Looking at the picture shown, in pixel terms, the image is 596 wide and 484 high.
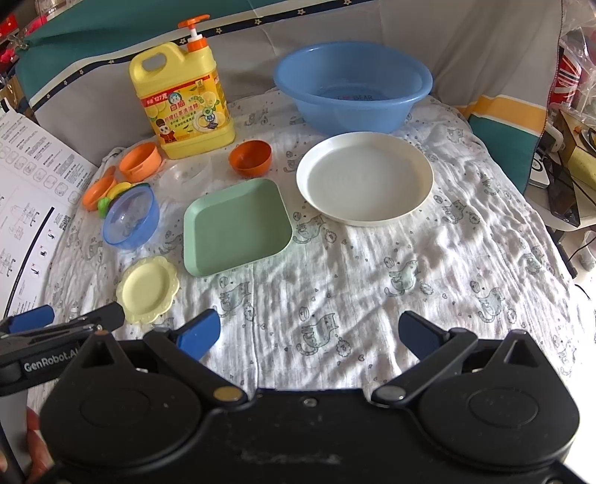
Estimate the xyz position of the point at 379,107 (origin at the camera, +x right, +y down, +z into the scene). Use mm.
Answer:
(98, -191, 340)

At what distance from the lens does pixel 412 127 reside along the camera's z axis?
1.440ft

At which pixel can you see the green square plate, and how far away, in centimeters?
[236, 227], 35.7 centimeters

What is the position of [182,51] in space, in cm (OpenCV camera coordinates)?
(-20.8, -32.1, 33.9)

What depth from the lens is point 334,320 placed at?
0.267m

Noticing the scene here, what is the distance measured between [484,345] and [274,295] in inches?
9.34

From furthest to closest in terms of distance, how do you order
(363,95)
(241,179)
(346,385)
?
1. (363,95)
2. (241,179)
3. (346,385)

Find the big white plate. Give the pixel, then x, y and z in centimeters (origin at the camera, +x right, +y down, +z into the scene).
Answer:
[365,177], at (8.0, -9.7, 37.8)

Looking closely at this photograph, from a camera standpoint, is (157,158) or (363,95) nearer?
(157,158)

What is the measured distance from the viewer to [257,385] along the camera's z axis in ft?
0.782

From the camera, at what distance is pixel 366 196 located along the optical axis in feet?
1.167

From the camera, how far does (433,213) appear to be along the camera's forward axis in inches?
12.82

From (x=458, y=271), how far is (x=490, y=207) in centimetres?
12.7

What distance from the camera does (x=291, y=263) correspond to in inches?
12.39

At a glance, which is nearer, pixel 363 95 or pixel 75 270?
pixel 75 270

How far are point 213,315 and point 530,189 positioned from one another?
1.810 ft

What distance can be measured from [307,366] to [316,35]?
587 mm

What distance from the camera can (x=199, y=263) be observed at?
33.0 centimetres

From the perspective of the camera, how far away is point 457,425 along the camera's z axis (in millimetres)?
41
